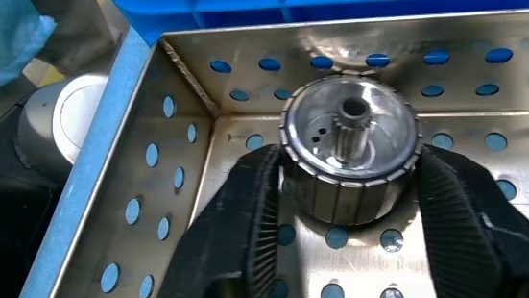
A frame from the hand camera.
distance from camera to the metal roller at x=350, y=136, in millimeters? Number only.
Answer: 87
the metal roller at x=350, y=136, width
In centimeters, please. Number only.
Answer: 3.2
